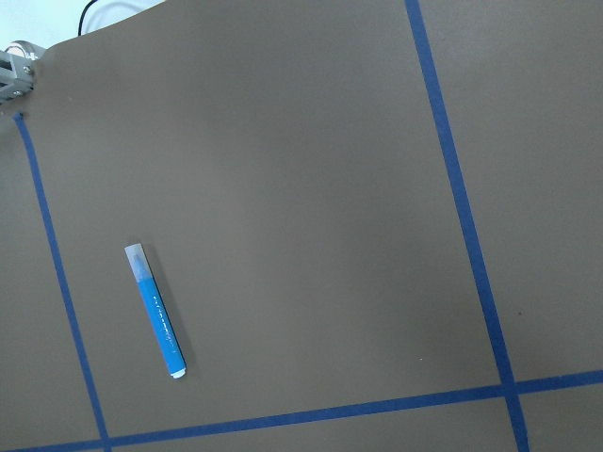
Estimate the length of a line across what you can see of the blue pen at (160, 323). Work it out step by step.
Real span ≈ 13.3 cm
Endpoints: (132, 244), (180, 376)
Apparent span = sqrt((180 - 132)^2 + (376 - 244)^2) = 140 px
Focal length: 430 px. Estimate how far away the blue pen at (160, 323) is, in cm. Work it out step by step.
Distance = focal length * real span / apparent span = 430 * 13.3 / 140 = 40.9 cm
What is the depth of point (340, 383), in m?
0.38
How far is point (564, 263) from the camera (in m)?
0.33
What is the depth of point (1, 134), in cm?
46.4
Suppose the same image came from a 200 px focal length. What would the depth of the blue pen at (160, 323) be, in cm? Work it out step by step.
Distance = focal length * real span / apparent span = 200 * 13.3 / 140 = 19.0 cm
